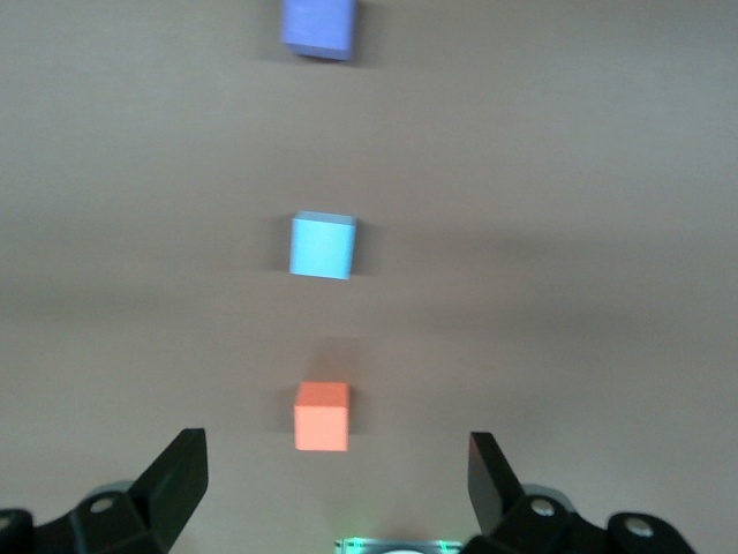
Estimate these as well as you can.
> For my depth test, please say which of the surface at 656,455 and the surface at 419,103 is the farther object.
the surface at 656,455
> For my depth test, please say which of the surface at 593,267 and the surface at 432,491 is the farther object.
the surface at 432,491
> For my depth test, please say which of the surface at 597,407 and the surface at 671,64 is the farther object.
the surface at 597,407
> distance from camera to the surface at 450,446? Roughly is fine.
629 mm
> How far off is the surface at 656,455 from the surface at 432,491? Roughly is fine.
330 mm
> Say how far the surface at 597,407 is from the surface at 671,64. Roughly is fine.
435 mm
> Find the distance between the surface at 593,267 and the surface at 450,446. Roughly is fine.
310 mm
